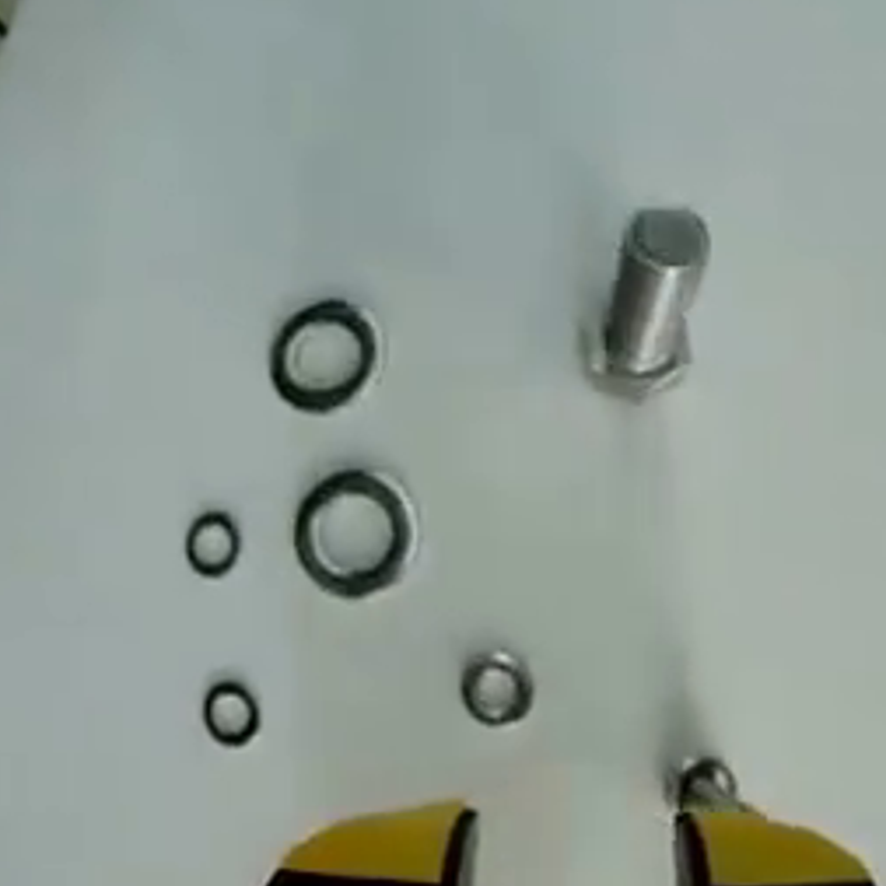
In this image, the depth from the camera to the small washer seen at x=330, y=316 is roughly 215 mm.
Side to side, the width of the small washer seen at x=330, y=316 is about 35 mm.
